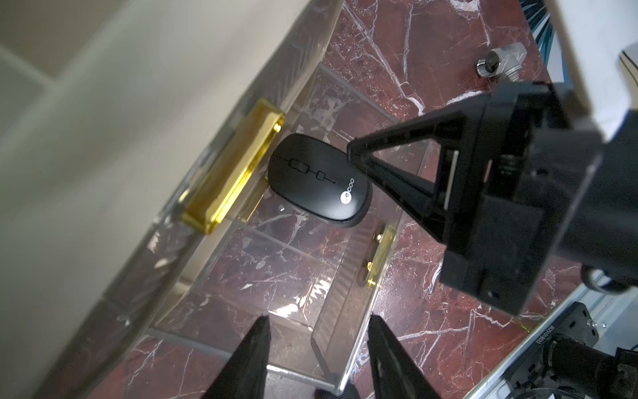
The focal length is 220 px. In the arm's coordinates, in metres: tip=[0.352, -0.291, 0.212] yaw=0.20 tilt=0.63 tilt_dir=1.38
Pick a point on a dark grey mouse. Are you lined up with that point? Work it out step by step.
Dark grey mouse: pixel (313, 178)
Spot straight below the gripper: (277, 258)
Offset right in the image ~ 0.017 m
Offset up in the image ~ 0.075 m
Image right, in the arm's axes = (cos(yaw), sin(yaw)) = (cos(0.20), sin(0.20)) = (0.980, 0.199)
Image up, in the arm's axes = (-sin(yaw), cos(yaw)) = (-0.199, 0.980)
Move = offset right * image right + offset up * image up = 0.017 * (0.980, 0.199) + 0.075 * (-0.199, 0.980) = (0.002, 0.077) m
Goal = tip + move = (0.352, -0.291) + (0.002, 0.077) = (0.354, -0.214) m
Length of the move = sqrt(0.002**2 + 0.077**2) = 0.077 m
Lined up (within 0.02 m)? 0.077 >= 0.02, so no
